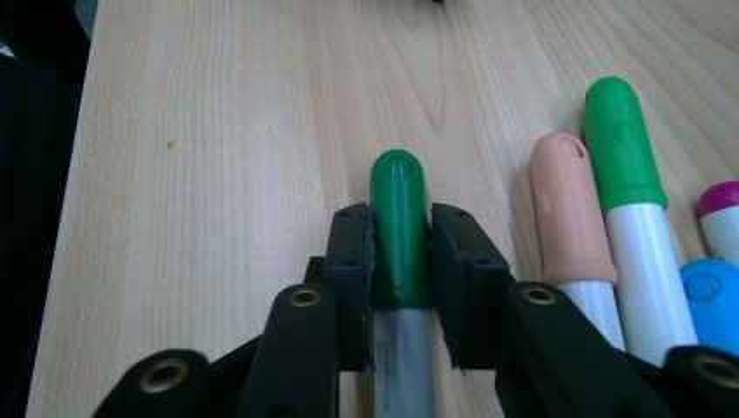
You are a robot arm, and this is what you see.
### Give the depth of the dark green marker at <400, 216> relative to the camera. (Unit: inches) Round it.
4

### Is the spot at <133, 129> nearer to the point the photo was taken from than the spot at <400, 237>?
No.

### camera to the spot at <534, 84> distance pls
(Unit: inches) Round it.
5

